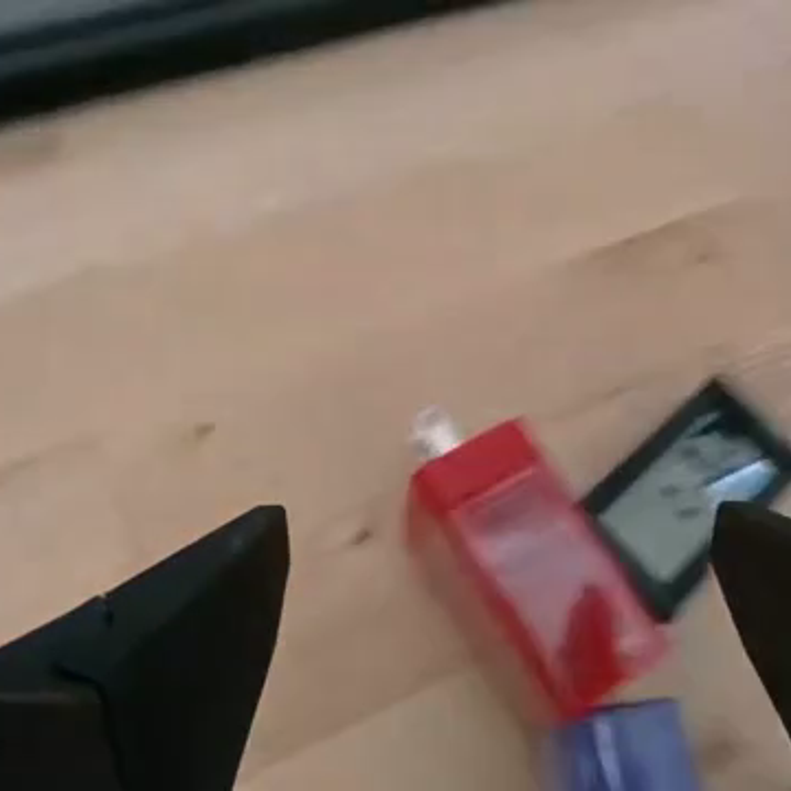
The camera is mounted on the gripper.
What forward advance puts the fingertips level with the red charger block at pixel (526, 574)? 2.2 centimetres
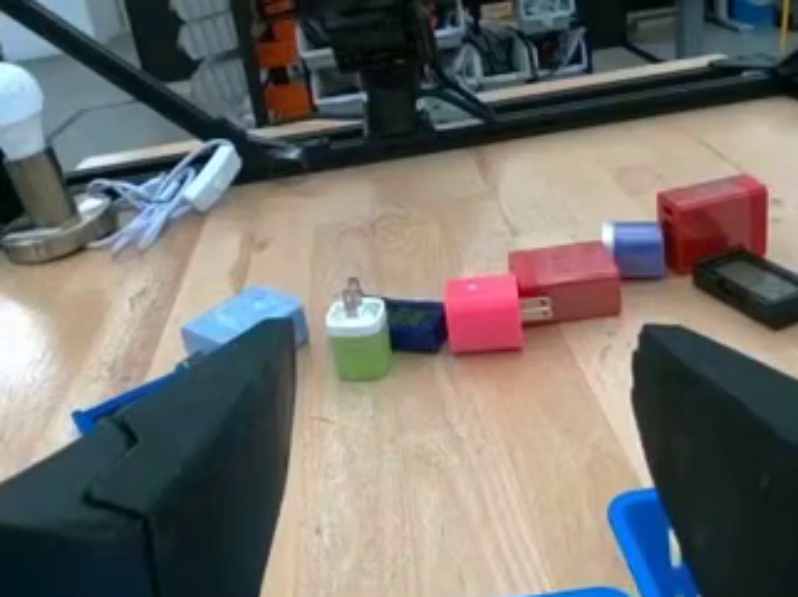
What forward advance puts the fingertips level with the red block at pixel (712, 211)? 32.9 centimetres
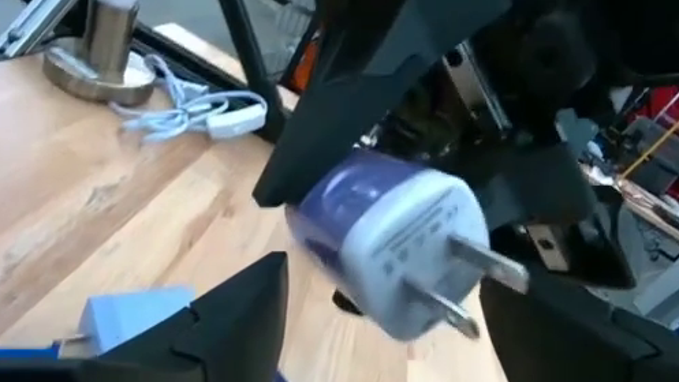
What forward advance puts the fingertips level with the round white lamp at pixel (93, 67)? 32.3 centimetres
